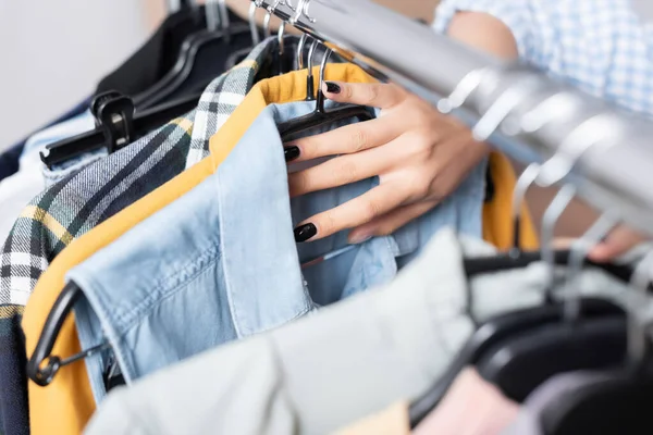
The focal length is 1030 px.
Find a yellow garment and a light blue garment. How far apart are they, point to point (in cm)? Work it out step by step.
Yellow garment: at (71, 377), depth ~ 83.0 cm
Light blue garment: at (237, 259), depth ~ 85.8 cm
Difference across the image ~ 16.3 cm
Depth difference = 85.8 - 83.0 = 2.8 cm
Distance = sqrt(difference across the image**2 + depth difference**2) = sqrt(16.3**2 + 2.8**2) = 16.5 cm
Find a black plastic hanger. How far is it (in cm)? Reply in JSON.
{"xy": [495, 337], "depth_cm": 66.7}
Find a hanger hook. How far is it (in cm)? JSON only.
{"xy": [534, 169], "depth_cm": 65.0}
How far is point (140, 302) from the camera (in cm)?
80.8
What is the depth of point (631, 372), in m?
0.646
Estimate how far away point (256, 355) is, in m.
0.703
